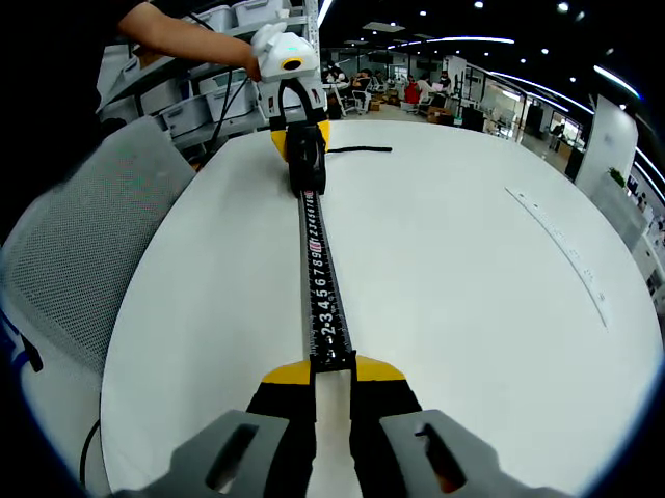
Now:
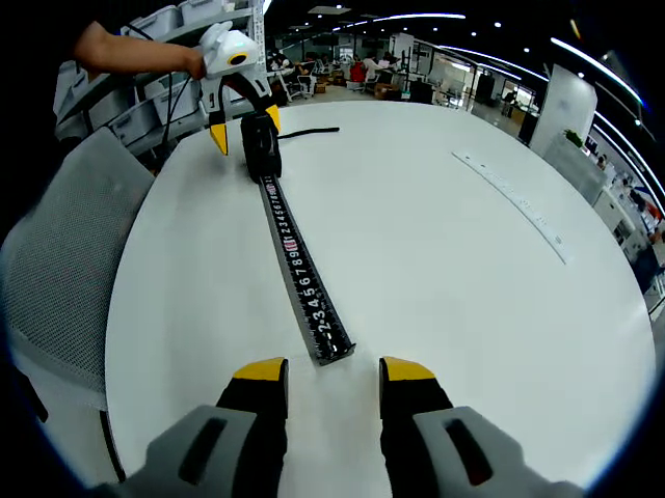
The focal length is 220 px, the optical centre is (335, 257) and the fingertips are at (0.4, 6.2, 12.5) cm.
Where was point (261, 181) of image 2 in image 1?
[301, 194]
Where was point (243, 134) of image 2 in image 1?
[287, 143]
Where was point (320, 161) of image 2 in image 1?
[367, 179]
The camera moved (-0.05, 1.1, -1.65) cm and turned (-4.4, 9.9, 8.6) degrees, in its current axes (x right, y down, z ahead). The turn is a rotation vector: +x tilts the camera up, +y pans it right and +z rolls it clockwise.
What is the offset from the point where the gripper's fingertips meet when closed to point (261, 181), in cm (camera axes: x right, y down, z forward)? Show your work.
Same point in image 1: (301, 194)
Lens distortion: too large to triangulate
Depth by eye: about 25.2 cm
Right of the camera: about -9.3 cm
Down from the camera: about -9.5 cm
Offset = (right, down, depth) - fingertips = (-9.3, -9.5, 25.2) - (0.4, 6.2, 12.5) = (-9.7, -15.7, 12.7) cm
Is that point where the fingertips would close? no
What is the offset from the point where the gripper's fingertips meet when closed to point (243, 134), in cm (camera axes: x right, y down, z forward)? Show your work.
Same point in image 1: (287, 143)
Lens distortion: too large to triangulate
Depth by eye: about 22.8 cm
Right of the camera: about -11.6 cm
Down from the camera: about -15.5 cm
Offset = (right, down, depth) - fingertips = (-11.6, -15.5, 22.8) - (0.4, 6.2, 12.5) = (-12.0, -21.7, 10.3) cm
Is that point where the fingertips would close? no
